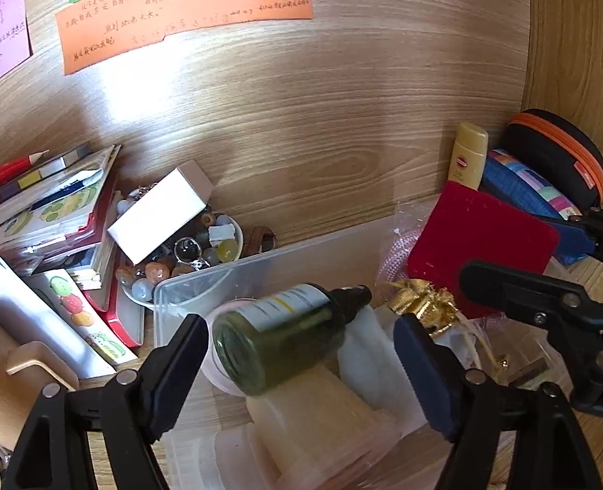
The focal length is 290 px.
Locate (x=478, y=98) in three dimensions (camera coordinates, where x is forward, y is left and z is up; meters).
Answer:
(0.278, -0.219, 0.180)

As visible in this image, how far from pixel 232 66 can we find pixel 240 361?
8.30 inches

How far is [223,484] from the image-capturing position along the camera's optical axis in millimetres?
89

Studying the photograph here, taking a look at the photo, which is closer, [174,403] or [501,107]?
[174,403]

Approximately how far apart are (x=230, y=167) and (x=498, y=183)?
28.8 centimetres

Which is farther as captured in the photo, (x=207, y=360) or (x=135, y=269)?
(x=135, y=269)

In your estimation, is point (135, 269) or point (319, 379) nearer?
point (319, 379)

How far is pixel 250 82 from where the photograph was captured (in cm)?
21.0

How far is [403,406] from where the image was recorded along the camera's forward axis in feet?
0.422

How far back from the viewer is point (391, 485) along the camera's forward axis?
126 millimetres

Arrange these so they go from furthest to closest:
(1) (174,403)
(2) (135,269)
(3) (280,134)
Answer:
(3) (280,134), (2) (135,269), (1) (174,403)

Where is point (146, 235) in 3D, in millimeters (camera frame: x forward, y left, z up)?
(182, 107, 7)

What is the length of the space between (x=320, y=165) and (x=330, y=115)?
51 mm

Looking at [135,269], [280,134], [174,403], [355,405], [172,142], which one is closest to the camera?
[174,403]

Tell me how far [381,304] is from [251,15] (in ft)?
0.763

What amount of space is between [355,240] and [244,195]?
127mm

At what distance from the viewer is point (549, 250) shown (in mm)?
109

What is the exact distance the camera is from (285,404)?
0.125 meters

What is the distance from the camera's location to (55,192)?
139mm

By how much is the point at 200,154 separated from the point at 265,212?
0.292ft

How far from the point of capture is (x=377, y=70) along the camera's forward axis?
0.764 ft

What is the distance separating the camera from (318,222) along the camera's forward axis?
1.037 ft

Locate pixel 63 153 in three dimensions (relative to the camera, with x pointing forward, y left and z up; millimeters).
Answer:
(154, 176, 67)
